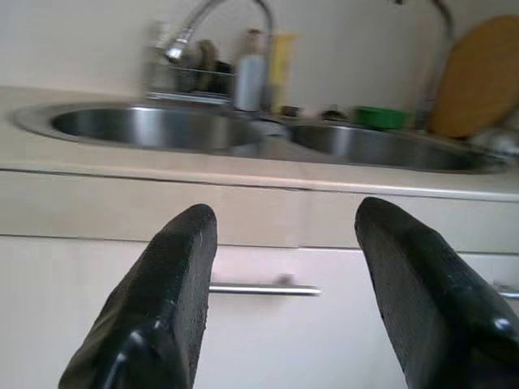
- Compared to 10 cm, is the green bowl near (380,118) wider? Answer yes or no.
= no
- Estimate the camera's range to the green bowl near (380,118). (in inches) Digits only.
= 32.7
